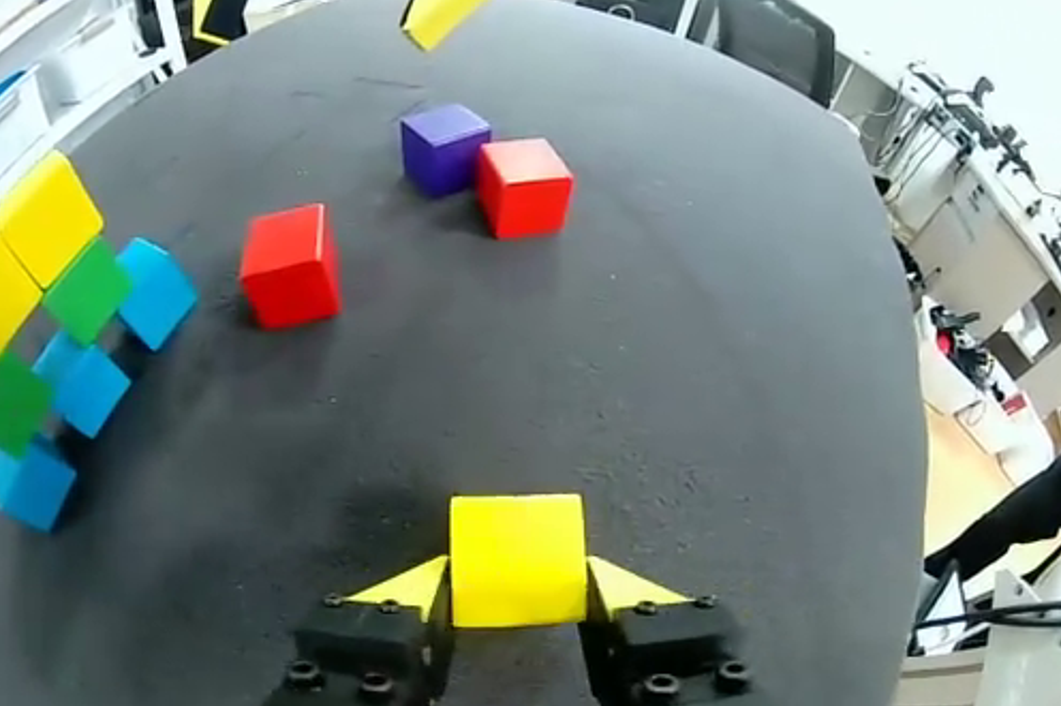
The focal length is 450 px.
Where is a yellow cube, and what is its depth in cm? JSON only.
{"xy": [518, 548], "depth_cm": 9.6}
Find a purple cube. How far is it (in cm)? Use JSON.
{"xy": [441, 137], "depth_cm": 16.7}
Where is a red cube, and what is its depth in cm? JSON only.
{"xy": [289, 264], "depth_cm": 12.9}
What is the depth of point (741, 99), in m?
0.32
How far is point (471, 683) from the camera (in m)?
0.11
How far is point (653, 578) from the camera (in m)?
0.12
